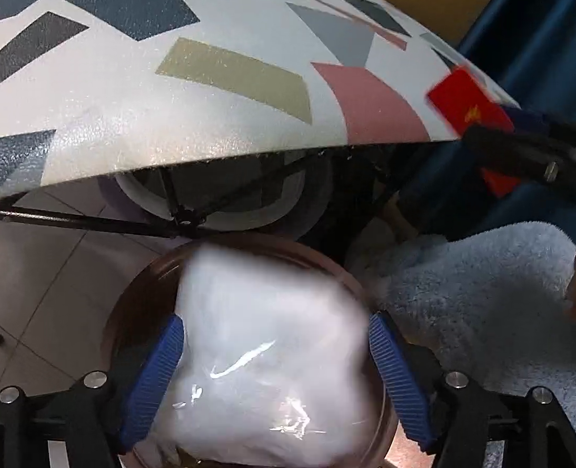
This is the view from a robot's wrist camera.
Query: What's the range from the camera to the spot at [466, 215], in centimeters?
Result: Roughly 60.9 centimeters from the viewpoint.
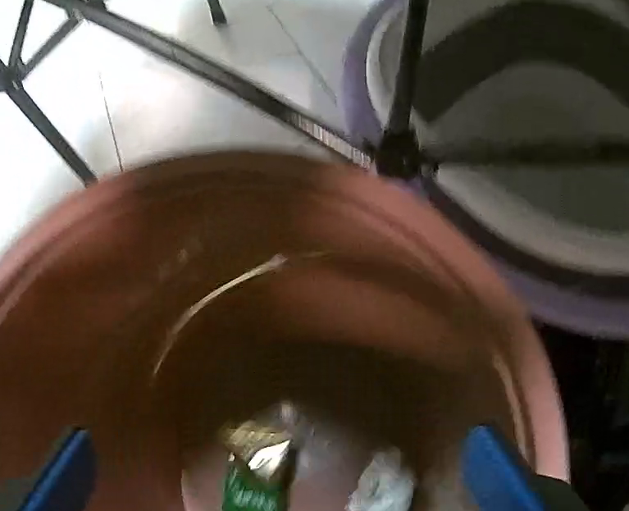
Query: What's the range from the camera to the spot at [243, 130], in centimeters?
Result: Roughly 64.8 centimeters from the viewpoint.
